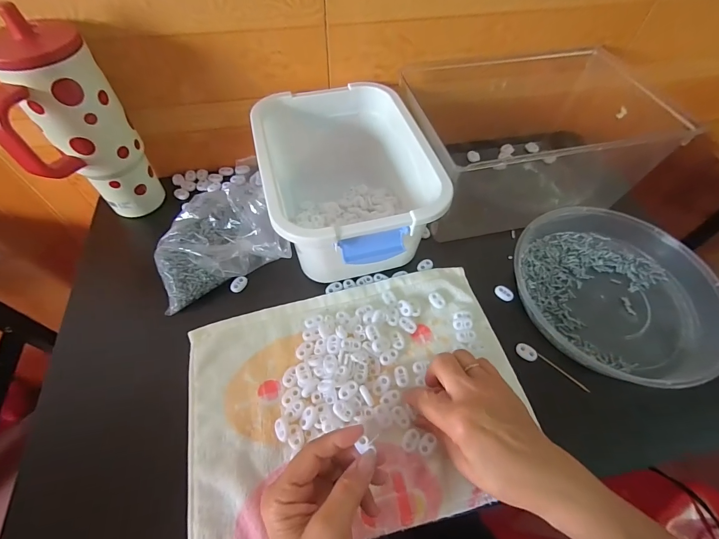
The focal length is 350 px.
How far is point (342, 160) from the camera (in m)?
0.380
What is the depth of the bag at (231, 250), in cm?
41.4
